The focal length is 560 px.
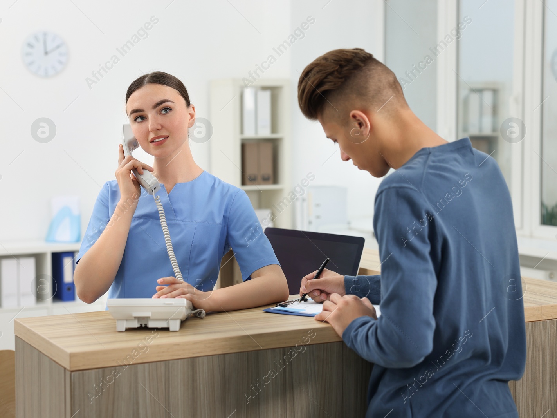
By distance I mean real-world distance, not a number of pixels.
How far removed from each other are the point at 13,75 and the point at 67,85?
0.35 meters

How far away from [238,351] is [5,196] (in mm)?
3249

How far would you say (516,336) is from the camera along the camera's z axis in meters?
1.11

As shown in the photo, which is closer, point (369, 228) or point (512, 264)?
point (512, 264)

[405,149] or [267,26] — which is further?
[267,26]

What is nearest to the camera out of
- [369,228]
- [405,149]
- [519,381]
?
[405,149]

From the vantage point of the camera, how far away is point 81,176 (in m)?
3.98

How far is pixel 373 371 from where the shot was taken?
113 cm

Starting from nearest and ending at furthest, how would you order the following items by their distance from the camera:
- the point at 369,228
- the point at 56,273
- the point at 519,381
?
the point at 519,381
the point at 56,273
the point at 369,228

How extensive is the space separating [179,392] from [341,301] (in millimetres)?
362

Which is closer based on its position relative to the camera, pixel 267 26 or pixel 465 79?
pixel 465 79

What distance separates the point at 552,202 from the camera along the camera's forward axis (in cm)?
317

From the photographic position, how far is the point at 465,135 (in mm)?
3960

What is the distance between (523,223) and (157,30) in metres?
2.94

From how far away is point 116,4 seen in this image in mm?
4082

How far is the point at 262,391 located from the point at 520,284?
550 mm

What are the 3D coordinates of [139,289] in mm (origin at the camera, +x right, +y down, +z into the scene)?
(-350, 203, 1402)

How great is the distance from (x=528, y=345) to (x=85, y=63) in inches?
141

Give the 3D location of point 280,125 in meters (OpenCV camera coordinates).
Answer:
(0.01, -0.65, 4.35)

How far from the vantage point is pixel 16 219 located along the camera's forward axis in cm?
381

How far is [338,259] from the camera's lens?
72.9 inches

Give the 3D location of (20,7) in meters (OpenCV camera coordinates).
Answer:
(-1.75, -1.37, 3.77)

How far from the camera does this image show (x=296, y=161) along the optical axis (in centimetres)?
452
